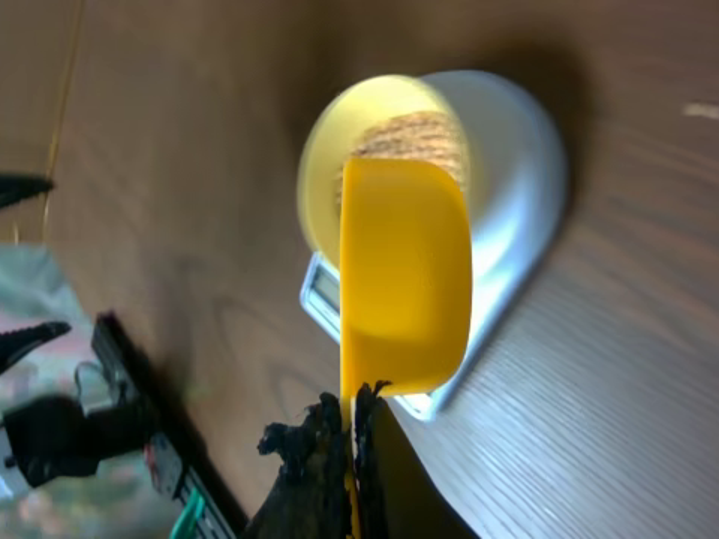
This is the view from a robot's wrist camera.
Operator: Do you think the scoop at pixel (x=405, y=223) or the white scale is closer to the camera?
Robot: The scoop.
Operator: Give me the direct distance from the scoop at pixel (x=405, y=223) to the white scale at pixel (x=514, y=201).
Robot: Roughly 18.0 centimetres.
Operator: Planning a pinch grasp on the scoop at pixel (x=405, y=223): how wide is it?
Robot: Roughly 2.9 centimetres.
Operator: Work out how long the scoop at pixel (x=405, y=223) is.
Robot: Roughly 5.5 centimetres.
